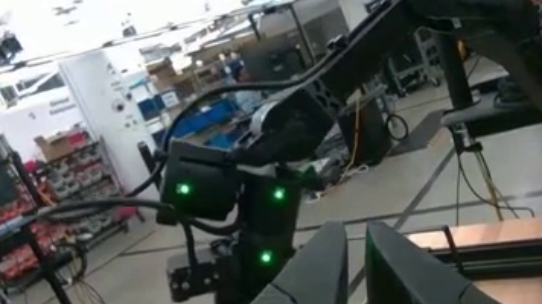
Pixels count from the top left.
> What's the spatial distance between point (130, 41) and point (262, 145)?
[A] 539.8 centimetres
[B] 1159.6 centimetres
A
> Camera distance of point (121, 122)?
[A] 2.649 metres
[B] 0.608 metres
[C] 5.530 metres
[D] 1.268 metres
C
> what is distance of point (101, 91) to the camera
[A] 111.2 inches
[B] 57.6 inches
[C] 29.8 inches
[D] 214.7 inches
D
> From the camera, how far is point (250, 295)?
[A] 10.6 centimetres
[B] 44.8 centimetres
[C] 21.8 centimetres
B
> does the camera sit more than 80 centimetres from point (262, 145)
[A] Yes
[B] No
B
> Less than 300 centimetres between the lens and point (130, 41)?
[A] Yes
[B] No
B
